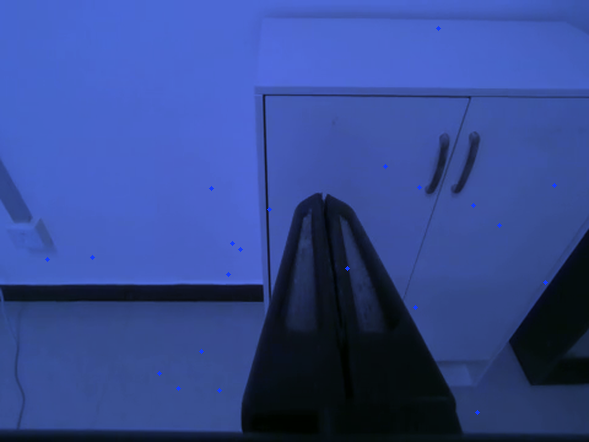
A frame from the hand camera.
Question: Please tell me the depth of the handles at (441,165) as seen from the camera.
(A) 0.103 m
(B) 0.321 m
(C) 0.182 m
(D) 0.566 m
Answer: (D) 0.566 m

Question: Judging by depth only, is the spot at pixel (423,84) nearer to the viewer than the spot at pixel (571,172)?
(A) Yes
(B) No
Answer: (A) Yes

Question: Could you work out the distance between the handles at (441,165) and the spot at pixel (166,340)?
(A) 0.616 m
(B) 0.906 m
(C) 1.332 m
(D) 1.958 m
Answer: (B) 0.906 m

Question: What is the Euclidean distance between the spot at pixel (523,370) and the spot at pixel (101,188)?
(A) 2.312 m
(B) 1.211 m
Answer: (B) 1.211 m

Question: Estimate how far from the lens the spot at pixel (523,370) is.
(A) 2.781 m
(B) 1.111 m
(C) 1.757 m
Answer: (B) 1.111 m

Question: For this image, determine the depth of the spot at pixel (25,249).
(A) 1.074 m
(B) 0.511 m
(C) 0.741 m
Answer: (A) 1.074 m

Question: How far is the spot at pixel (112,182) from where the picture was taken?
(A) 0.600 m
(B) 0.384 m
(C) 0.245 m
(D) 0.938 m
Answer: (D) 0.938 m

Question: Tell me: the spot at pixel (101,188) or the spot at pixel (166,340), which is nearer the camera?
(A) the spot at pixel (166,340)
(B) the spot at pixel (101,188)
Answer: (B) the spot at pixel (101,188)

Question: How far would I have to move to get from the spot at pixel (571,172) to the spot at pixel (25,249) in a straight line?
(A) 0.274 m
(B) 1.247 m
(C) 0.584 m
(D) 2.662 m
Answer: (B) 1.247 m

